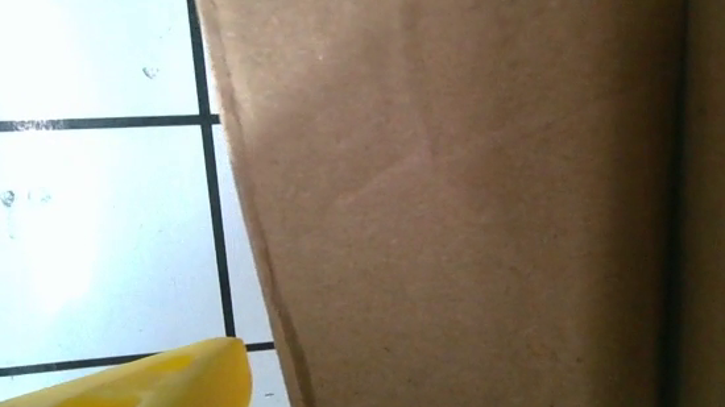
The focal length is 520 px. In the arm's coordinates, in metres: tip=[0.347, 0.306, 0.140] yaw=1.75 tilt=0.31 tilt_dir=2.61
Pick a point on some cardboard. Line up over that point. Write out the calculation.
Cardboard: at (443, 30)
Where the gripper would land: (433, 363)
Offset right in the picture ≈ -0.004 m
Offset up in the picture ≈ 0.057 m
Picture right, in the arm's axes = (cos(yaw), sin(yaw)) = (cos(1.75), sin(1.75)) = (-0.178, 0.984)
Picture up, in the arm's axes = (-sin(yaw), cos(yaw)) = (-0.984, -0.178)
Move = offset right * picture right + offset up * picture up = -0.004 * (-0.178, 0.984) + 0.057 * (-0.984, -0.178) = (-0.055, -0.014) m
Target = tip + move = (0.347, 0.306) + (-0.055, -0.014) = (0.292, 0.292) m
Distance to move = sqrt((-0.055)^2 + (-0.014)^2) = 0.057 m
Already lined up (within 0.02 m)? 0.057 >= 0.02, so no
